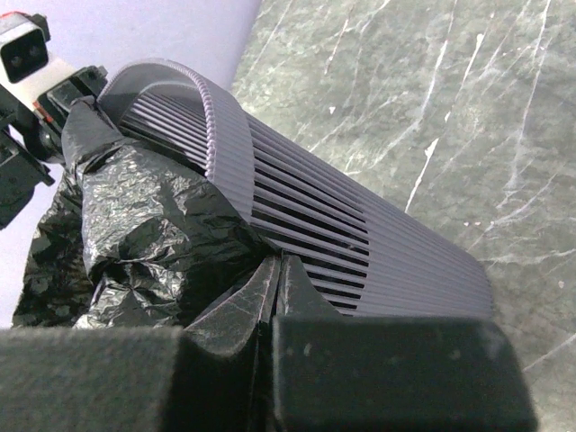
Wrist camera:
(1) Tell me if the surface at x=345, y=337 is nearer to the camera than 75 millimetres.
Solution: Yes
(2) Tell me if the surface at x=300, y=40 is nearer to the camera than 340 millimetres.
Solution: No
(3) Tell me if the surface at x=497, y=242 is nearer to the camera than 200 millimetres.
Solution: No
